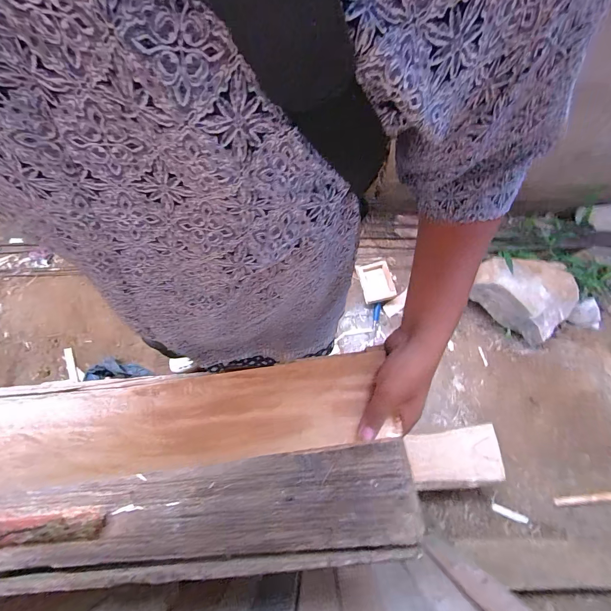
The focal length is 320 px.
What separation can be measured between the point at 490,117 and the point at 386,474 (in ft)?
1.85

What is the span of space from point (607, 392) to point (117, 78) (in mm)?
1544

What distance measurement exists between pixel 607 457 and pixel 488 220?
1.28 metres

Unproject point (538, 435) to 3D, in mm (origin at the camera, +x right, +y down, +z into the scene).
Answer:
(848, 475, 1180)

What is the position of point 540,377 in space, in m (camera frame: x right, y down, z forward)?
(0.884, 0.272, 1.217)

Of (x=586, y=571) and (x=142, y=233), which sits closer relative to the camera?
(x=142, y=233)

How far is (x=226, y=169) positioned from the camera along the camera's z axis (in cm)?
16.6

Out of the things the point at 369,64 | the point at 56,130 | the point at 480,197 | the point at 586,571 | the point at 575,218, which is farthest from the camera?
the point at 575,218

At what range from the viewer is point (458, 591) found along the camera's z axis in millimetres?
721

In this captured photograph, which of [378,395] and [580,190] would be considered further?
[580,190]

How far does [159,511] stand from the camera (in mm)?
571

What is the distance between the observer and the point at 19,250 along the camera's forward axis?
152.5 cm

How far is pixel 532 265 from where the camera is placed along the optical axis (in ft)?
4.15

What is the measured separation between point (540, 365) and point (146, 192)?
1.46 metres

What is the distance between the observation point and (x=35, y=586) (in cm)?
54.7

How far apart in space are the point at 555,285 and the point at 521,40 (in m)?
1.35

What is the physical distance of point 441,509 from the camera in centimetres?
112.8

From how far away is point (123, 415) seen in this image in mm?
375

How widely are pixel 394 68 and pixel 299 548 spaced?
0.64 meters

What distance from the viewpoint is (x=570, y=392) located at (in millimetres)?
1156

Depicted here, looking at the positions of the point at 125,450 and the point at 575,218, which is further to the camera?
the point at 575,218

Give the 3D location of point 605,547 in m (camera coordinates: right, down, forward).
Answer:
(0.973, 0.783, 1.049)

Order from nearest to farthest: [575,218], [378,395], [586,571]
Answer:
1. [378,395]
2. [586,571]
3. [575,218]
